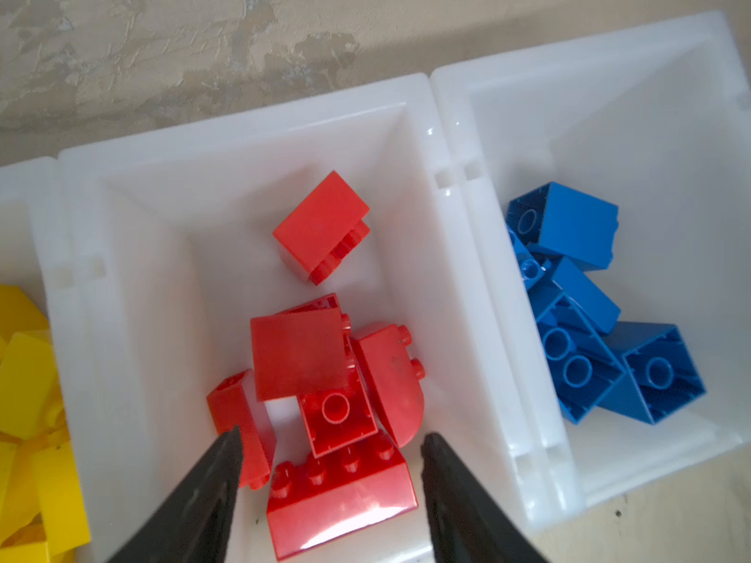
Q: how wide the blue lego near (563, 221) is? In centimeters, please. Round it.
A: 3 centimeters
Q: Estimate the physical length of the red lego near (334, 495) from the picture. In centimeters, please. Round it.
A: 6 centimeters
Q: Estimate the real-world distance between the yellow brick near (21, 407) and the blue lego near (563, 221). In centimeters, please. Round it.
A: 24 centimeters
